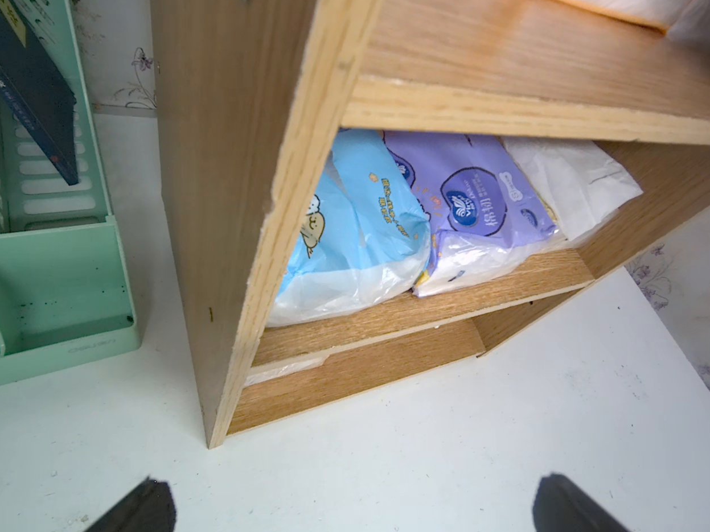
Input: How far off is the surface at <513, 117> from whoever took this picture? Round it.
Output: The depth is 4 in.
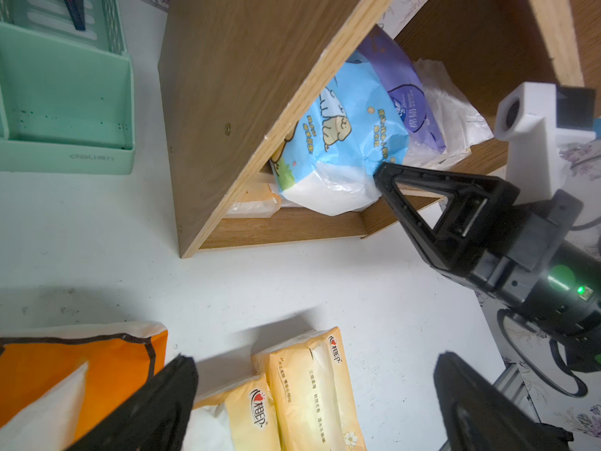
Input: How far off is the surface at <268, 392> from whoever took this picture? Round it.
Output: The depth is 10 in.
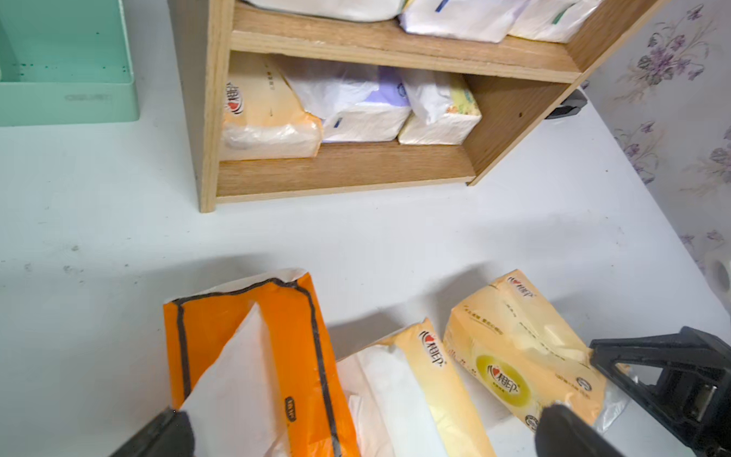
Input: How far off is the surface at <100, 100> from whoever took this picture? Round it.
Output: The depth is 12 in.
